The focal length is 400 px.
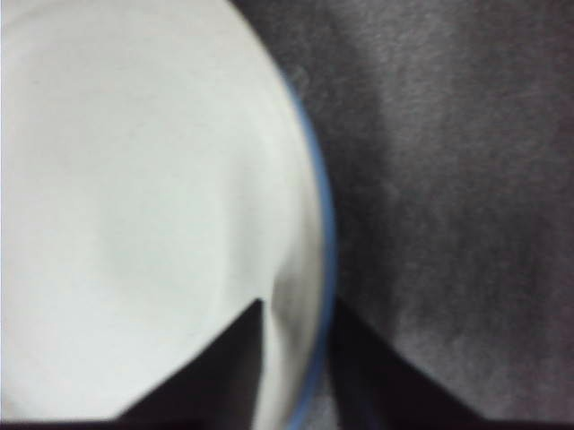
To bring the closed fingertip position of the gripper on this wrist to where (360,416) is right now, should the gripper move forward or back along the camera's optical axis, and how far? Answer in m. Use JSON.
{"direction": "back", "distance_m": 0.038}

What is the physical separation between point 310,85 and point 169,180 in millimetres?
61

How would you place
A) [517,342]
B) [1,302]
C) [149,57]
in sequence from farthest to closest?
[1,302] > [149,57] > [517,342]

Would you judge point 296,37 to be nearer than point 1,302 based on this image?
Yes

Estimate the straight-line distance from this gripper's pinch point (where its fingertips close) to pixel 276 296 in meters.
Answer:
0.011

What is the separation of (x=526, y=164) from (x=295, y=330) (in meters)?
0.086

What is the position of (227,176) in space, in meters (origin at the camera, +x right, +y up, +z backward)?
(-0.023, 0.013, -0.139)

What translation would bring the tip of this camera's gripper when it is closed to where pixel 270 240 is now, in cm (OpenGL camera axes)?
(-0.9, 2.1, -0.9)

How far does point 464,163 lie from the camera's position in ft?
0.416

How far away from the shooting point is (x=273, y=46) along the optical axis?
15.0 cm

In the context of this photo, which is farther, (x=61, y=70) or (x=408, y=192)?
(x=61, y=70)

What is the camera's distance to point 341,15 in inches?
5.59

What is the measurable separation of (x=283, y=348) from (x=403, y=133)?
80 mm

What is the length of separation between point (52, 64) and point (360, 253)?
13.9 centimetres

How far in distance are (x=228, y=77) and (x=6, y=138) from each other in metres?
0.109

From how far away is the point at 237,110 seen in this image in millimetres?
135

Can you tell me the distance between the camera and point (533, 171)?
0.396ft

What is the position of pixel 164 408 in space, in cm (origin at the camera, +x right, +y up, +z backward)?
(-2.2, -3.3, -6.9)

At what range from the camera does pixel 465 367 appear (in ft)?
0.406

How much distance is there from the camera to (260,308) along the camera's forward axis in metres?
0.113

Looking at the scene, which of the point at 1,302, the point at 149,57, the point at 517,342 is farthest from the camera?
the point at 1,302

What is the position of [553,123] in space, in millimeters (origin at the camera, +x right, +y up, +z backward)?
(76, 27, -119)

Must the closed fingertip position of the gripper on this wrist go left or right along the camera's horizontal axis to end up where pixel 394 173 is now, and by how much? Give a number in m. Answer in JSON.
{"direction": "right", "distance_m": 0.032}

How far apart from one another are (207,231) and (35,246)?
81 millimetres

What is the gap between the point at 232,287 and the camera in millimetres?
138

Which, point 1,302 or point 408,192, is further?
point 1,302

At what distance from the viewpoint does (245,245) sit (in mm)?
136
